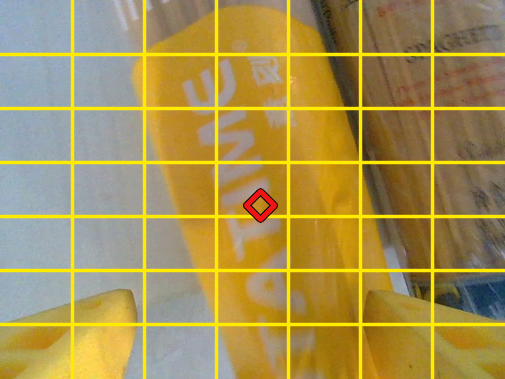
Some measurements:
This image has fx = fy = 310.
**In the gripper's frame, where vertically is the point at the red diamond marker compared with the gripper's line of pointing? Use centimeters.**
up by 3.1 cm

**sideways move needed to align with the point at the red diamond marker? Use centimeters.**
right by 0.3 cm

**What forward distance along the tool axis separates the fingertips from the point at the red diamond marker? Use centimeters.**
roughly 0.7 cm

